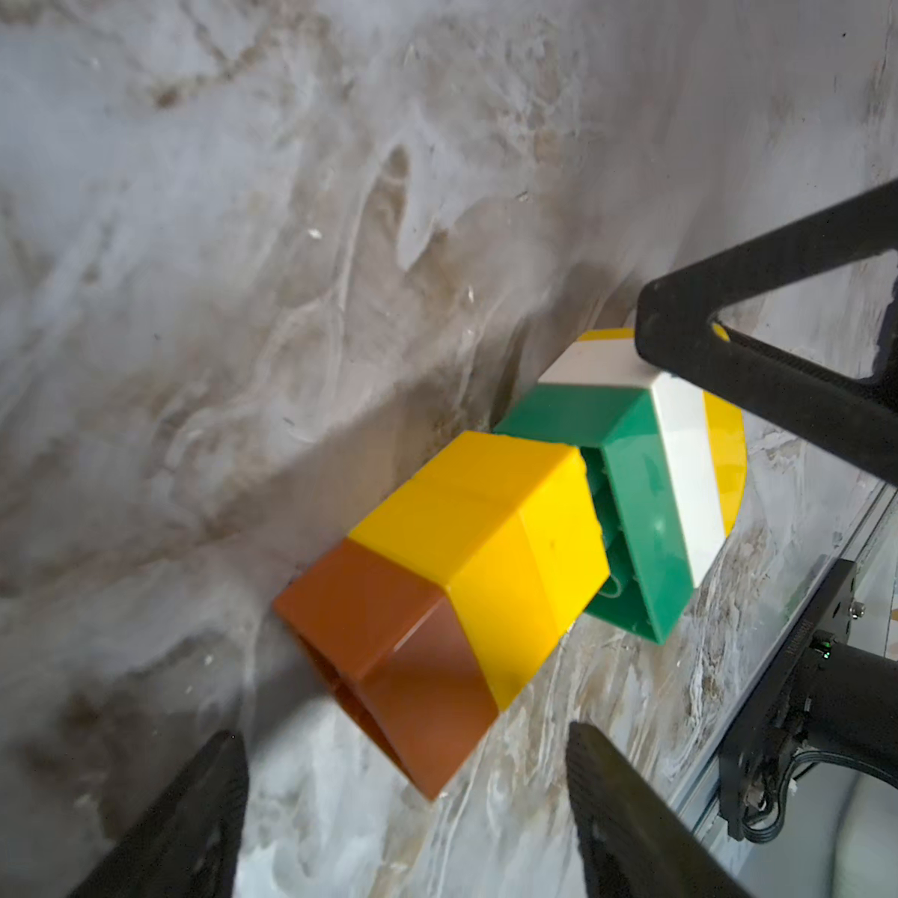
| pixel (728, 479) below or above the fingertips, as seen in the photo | above |
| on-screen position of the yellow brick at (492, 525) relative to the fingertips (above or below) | above |
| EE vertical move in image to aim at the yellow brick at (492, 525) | up |
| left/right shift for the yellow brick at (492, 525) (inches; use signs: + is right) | 0.6 |
